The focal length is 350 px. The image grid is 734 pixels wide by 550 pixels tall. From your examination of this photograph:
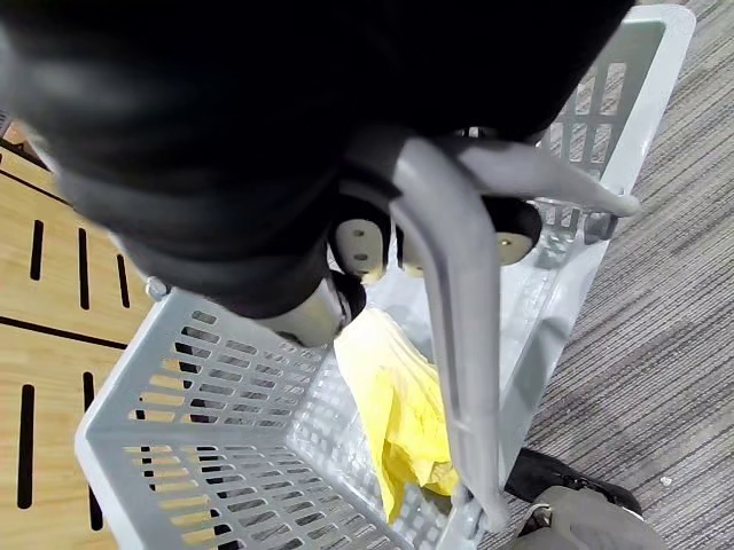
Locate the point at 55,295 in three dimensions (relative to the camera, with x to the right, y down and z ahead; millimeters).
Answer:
(-655, 15, 740)

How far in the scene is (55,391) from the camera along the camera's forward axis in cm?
60.3

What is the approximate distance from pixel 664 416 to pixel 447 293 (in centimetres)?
59.5

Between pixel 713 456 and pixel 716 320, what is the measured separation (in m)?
0.187

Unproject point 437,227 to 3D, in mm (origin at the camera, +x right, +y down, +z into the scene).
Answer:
(15, -12, 66)

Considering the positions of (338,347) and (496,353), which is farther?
(338,347)

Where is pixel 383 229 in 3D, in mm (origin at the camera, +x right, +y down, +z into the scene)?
(6, -15, 89)

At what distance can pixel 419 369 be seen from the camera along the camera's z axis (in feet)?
0.966

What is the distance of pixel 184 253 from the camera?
6.7 centimetres

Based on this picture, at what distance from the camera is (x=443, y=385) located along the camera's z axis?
0.090 m

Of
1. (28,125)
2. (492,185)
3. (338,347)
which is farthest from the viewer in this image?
(338,347)

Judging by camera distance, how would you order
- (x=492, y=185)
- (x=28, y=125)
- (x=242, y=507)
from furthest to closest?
(x=242, y=507) → (x=492, y=185) → (x=28, y=125)

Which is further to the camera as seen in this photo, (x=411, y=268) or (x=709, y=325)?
(x=709, y=325)

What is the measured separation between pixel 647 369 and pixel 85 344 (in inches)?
39.83

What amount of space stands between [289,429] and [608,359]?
1.552ft

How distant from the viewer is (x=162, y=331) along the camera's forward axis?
0.893 feet

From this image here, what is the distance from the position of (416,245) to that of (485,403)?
0.047 m

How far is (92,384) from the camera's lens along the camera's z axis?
0.670 m

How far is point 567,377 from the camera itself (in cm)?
53.2

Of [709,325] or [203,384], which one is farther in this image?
[709,325]

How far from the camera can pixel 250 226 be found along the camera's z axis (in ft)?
0.204

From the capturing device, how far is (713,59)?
614 mm
